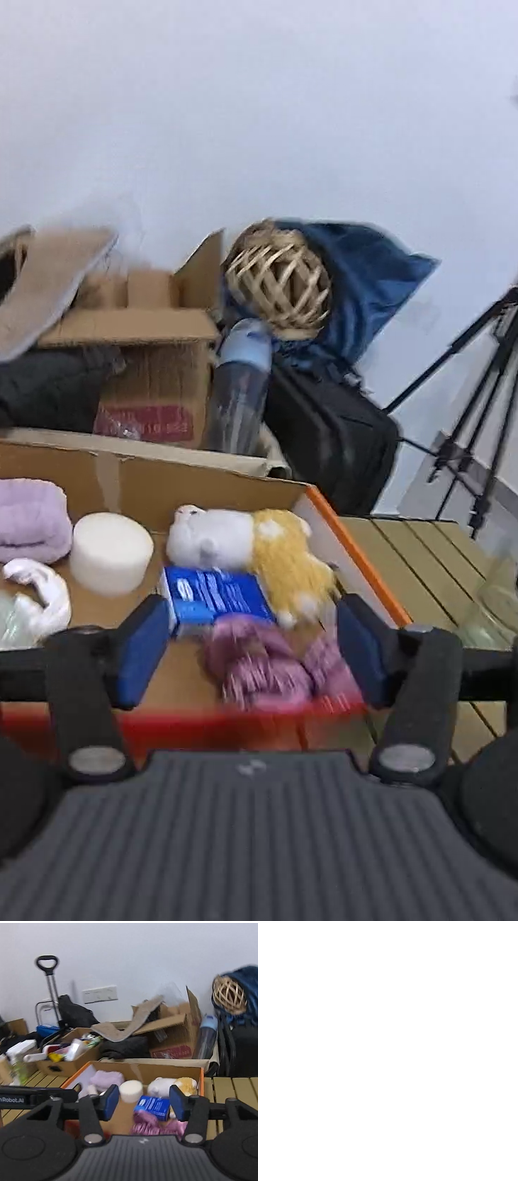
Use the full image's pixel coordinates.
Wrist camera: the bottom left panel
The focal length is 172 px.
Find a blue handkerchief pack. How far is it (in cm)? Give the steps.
Position in the image: (153, 1105)
Opposite edges: (135, 1105), (169, 1110)
Span in the image = sqrt((169 - 135)^2 + (1110 - 1105)^2) = 34 px
Real span ≈ 7.5 cm
Distance = focal length * real span / span in the image = 172 * 7.5 / 34 = 37.9 cm
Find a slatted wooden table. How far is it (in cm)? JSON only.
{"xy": [243, 1089], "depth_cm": 39.8}
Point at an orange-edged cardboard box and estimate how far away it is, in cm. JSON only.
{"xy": [201, 1078], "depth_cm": 36.4}
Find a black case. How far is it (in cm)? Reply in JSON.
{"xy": [250, 1050], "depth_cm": 59.5}
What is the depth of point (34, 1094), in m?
0.144
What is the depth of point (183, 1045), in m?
0.634
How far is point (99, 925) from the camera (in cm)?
85.3
